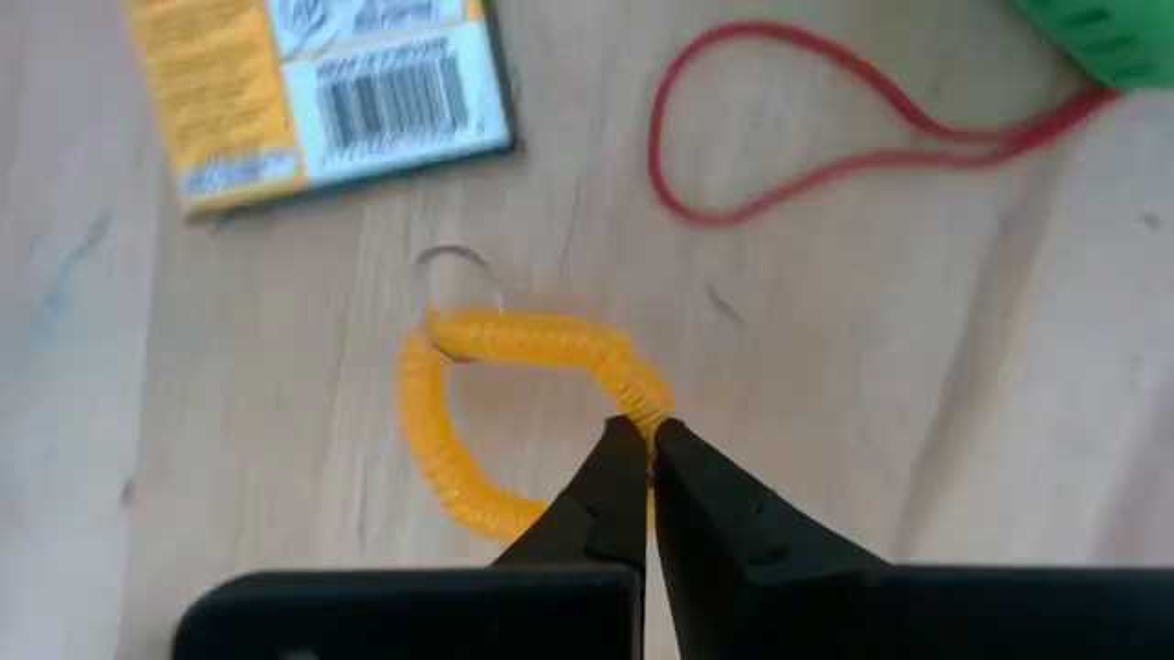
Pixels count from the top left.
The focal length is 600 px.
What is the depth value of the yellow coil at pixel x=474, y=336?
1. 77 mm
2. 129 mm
2. 129 mm
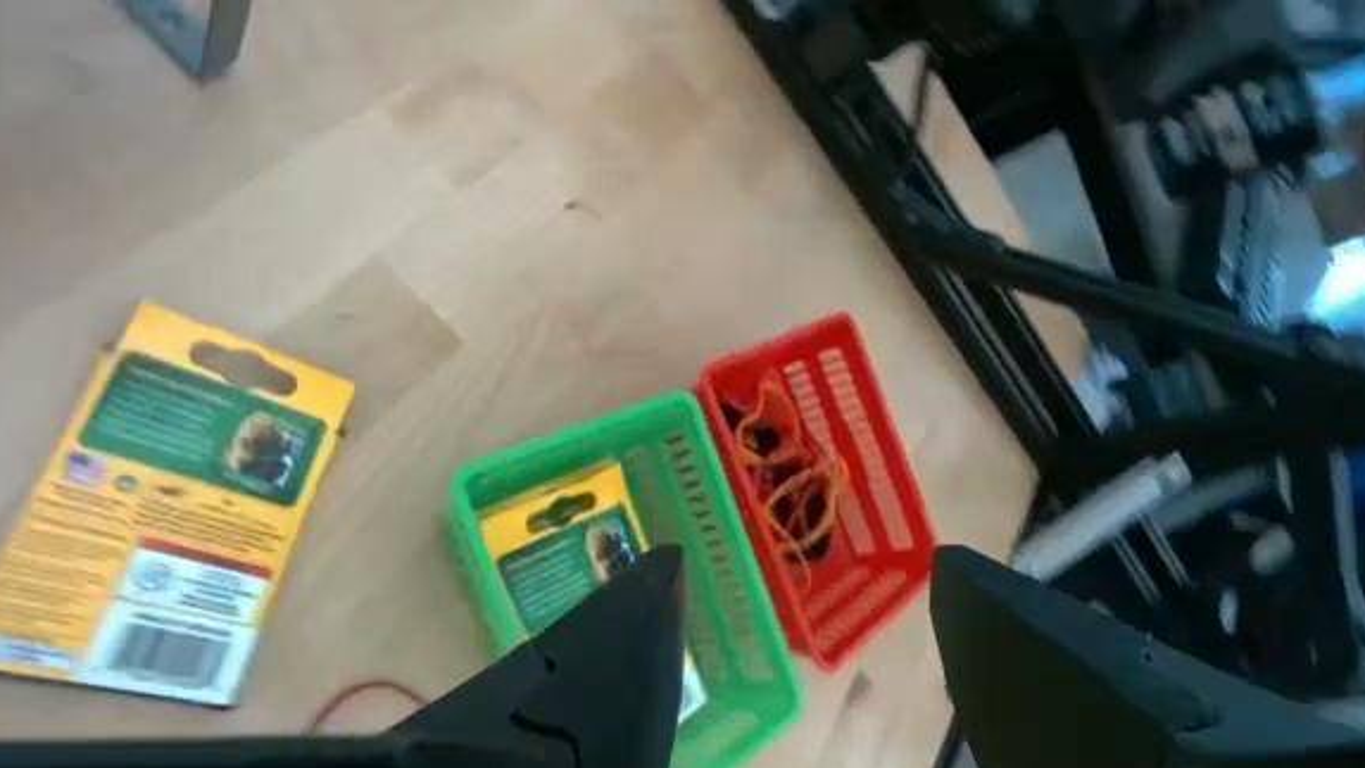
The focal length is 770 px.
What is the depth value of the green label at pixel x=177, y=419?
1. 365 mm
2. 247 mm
2. 247 mm
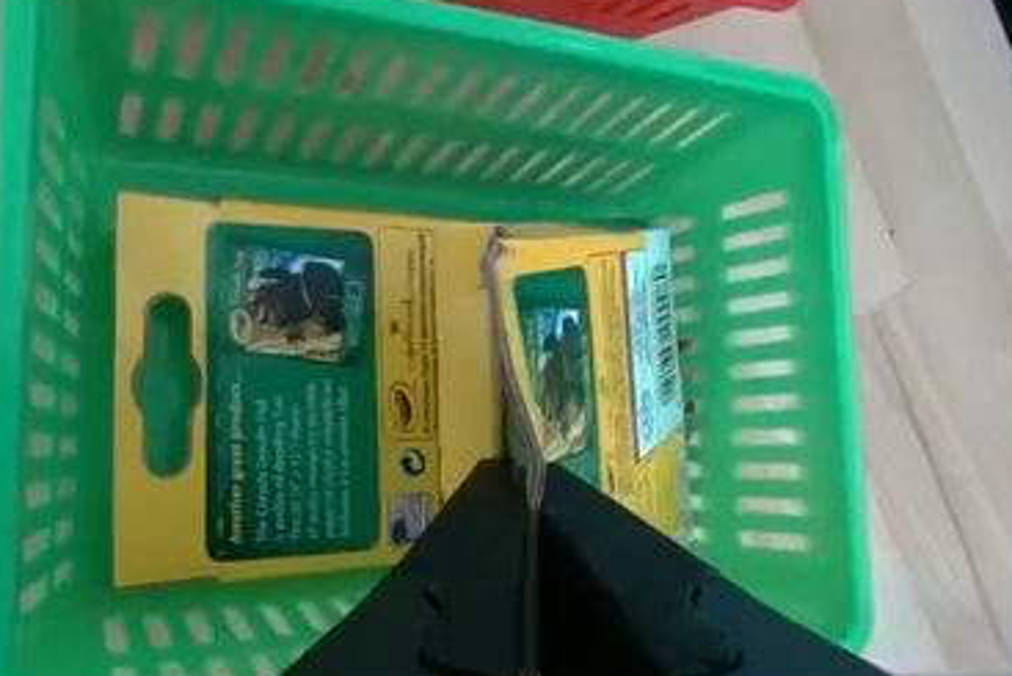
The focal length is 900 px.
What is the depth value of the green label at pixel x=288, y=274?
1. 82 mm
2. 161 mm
2. 161 mm
